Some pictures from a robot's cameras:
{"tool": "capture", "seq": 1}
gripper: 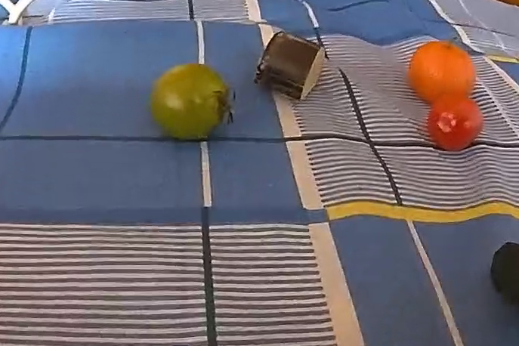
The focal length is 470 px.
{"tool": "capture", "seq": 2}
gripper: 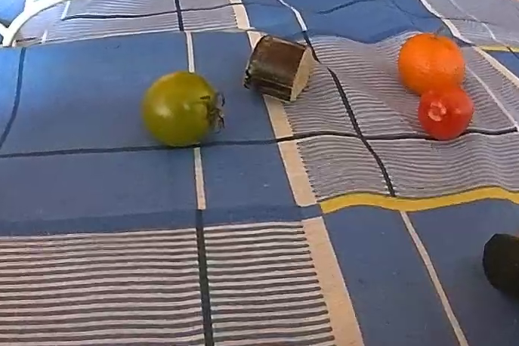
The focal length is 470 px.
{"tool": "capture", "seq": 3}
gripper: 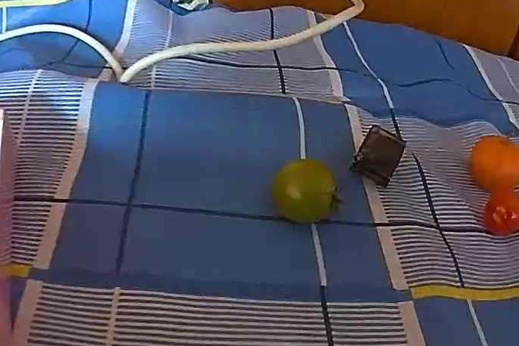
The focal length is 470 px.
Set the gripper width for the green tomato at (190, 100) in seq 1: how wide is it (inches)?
1.3in
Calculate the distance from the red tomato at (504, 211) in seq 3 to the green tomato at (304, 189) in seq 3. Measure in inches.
4.9in
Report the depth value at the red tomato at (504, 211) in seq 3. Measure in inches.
9.5in
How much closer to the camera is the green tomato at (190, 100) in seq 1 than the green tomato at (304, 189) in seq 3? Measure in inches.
1.8in
